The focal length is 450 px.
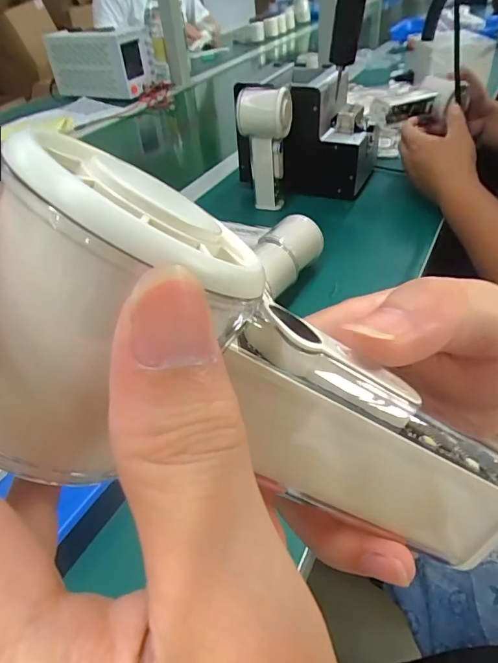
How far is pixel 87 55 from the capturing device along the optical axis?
1.123m

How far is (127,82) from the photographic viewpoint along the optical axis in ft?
3.762

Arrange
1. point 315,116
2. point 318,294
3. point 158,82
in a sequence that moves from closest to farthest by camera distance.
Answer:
point 318,294
point 315,116
point 158,82

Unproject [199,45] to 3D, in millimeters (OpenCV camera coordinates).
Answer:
(-177, -1023, 1624)

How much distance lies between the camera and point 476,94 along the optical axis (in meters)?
0.663

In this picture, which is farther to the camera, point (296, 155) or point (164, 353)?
point (296, 155)

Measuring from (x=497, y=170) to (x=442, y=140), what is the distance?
25.3cm

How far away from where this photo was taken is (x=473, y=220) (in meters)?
0.531

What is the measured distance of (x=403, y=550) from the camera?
122mm

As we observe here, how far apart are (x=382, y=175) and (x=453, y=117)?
0.465 feet

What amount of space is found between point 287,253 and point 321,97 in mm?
267

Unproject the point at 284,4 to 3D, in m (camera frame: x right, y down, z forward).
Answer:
(0.163, -1.512, 2.101)

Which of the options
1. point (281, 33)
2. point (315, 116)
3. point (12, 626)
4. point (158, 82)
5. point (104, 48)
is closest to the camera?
point (12, 626)

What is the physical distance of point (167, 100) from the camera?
47.47 inches

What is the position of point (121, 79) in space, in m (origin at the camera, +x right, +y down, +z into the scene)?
(-0.318, -0.628, 1.133)

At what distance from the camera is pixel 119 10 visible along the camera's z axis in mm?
1556

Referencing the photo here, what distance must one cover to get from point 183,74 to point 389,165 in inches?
32.62

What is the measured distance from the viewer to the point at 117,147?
1.129 metres

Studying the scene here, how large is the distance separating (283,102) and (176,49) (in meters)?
0.868

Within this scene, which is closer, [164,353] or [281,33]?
[164,353]

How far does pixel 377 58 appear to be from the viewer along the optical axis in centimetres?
121.9

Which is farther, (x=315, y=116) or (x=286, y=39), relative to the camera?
(x=286, y=39)

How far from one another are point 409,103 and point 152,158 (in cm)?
81.0
